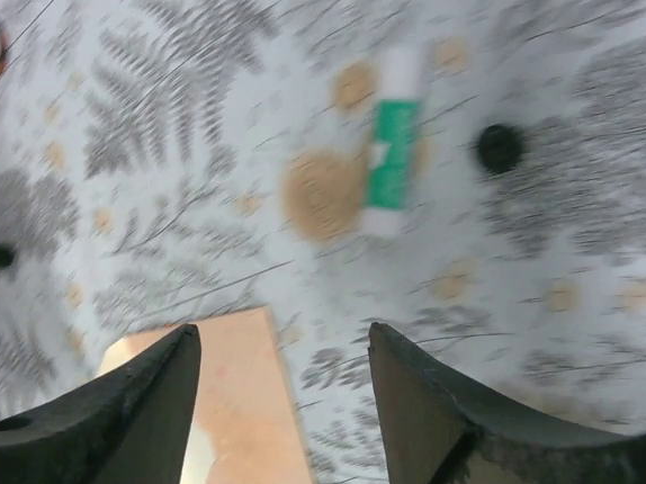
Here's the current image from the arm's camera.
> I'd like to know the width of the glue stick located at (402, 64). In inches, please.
0.8 in.
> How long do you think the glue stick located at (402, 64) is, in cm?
8.8 cm.
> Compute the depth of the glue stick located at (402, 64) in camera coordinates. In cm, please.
22.1 cm.
